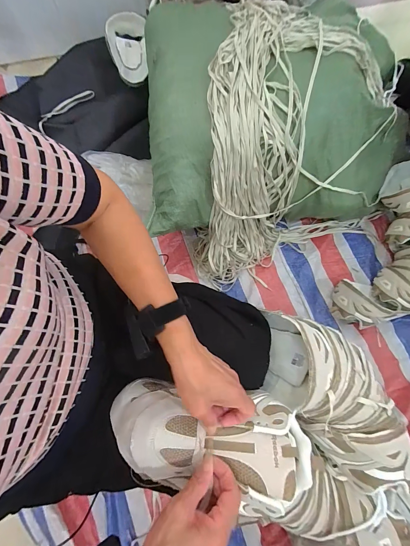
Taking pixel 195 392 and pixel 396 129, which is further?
pixel 396 129

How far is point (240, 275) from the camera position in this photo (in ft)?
2.691

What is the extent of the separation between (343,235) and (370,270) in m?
0.139

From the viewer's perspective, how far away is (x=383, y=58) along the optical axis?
66.2cm

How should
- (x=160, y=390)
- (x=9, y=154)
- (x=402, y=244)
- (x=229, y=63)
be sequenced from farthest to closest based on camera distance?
(x=402, y=244)
(x=229, y=63)
(x=160, y=390)
(x=9, y=154)

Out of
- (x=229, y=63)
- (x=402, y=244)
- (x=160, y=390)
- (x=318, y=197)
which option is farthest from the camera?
(x=402, y=244)

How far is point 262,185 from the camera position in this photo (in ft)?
2.007

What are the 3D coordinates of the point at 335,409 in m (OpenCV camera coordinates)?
(0.205, 0.211, 0.418)

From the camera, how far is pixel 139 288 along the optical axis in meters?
0.308

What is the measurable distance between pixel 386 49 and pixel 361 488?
38.91 inches

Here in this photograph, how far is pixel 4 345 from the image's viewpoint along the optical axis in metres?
0.196

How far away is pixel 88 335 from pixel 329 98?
2.169ft

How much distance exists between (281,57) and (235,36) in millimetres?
112

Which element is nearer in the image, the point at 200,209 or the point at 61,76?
the point at 200,209

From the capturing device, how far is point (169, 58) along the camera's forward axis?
56.7cm

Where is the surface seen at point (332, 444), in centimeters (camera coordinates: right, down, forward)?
(20.1, 26.7, 42.2)

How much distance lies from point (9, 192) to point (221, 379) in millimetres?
279

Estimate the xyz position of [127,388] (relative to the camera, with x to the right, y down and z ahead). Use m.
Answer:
(-0.116, 0.173, 0.410)

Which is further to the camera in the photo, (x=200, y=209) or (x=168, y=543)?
(x=200, y=209)

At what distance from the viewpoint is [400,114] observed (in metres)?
0.707

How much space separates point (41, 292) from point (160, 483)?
312 mm

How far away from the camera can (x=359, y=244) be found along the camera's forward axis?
2.786ft

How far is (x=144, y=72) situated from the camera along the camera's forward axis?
2.695 ft
